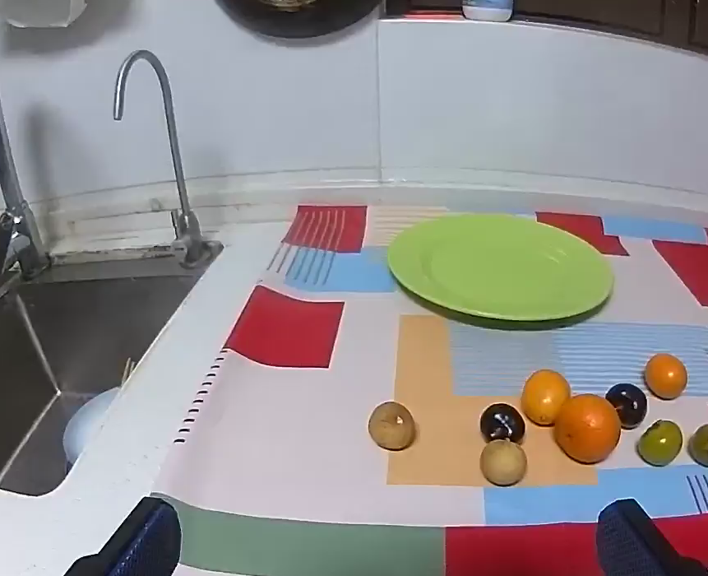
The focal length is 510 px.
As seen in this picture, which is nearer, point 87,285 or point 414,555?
point 414,555

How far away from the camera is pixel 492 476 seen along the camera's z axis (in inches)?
10.15

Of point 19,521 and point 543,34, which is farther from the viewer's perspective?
point 543,34

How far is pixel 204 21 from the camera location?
0.536 m

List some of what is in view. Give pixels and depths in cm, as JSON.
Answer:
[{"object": "colourful patterned cloth", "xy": [312, 550], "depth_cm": 23.4}, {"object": "green plate", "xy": [502, 268], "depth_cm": 48.4}]

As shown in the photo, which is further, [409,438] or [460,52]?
[460,52]

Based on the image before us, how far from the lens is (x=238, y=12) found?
50.8cm

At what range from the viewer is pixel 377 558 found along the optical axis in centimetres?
22.7

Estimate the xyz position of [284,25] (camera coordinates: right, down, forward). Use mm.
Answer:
(-82, -298, 514)

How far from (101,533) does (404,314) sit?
11.45 inches

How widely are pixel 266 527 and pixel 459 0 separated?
1.972ft

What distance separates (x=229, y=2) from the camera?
0.498 m

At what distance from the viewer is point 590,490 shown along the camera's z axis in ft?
0.824

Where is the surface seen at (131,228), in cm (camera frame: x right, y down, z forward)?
(-31.2, -9.1, 66.3)

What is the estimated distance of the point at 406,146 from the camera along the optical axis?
23.27 inches

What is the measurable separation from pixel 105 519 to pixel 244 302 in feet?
0.759

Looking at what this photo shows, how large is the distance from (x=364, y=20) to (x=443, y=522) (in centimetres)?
51.4

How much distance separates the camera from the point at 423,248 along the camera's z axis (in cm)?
51.1
